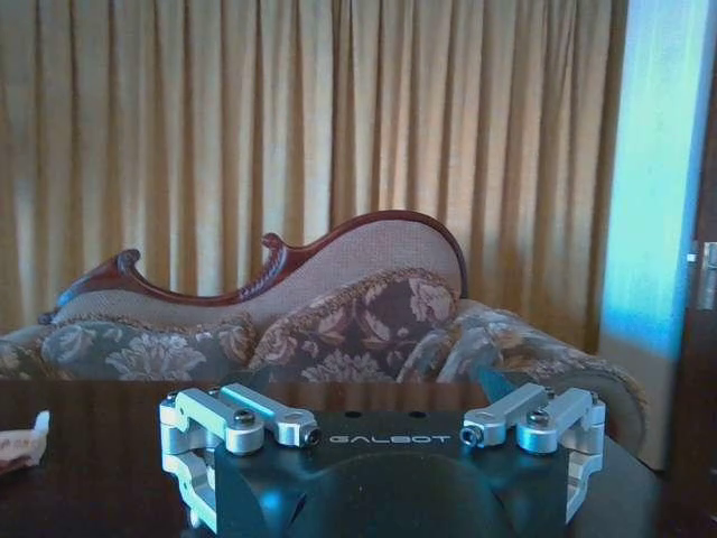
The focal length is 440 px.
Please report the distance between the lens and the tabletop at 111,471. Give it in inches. 15.7 in, roughly.
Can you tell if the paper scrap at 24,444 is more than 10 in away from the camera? Yes
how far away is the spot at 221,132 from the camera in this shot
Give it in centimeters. Roughly 220.0 cm.
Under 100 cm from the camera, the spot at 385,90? No
